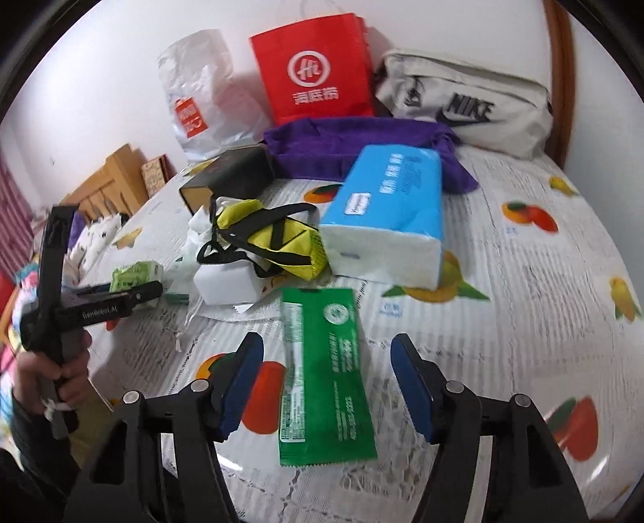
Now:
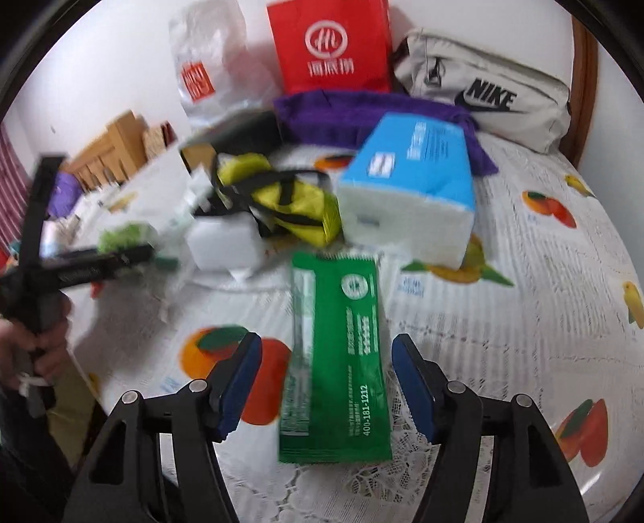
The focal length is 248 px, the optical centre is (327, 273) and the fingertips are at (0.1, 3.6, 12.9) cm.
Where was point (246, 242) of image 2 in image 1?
[246, 280]
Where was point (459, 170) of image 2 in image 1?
[430, 199]
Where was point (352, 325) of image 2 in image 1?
[336, 348]
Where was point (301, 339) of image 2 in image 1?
[293, 362]
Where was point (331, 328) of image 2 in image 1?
[318, 351]
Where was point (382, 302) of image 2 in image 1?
[362, 326]
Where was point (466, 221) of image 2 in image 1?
[435, 248]
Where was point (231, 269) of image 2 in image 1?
[234, 303]
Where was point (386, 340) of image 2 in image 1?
[368, 358]
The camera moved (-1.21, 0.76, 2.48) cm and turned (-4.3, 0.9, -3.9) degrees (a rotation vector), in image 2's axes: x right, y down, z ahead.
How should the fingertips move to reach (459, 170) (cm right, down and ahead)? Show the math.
In image 1: (430, 199)
Lens distortion: too large to triangulate
Depth by eye ≈ 14.1 cm
Right of the camera ≈ 9.0 cm
Down from the camera ≈ -7.0 cm
Offset = (right, down, depth) − fingertips = (9.0, -7.0, 14.1) − (0.1, 3.6, 12.9) = (8.9, -10.6, 1.2) cm
Between the fingers? no
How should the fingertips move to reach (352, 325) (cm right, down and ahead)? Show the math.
In image 1: (336, 348)
Lens distortion: too large to triangulate
Depth by eye ≈ 13.7 cm
Right of the camera = (x − centre x) × depth ÷ focal length = (352 − 327) × 13.7 ÷ 248 = 1.4 cm
Down from the camera = (y − centre y) × depth ÷ focal length = (325 − 273) × 13.7 ÷ 248 = 2.9 cm
Offset = (right, down, depth) − fingertips = (1.4, 2.9, 13.7) − (0.1, 3.6, 12.9) = (1.3, -0.7, 0.8) cm
Between the fingers? maybe
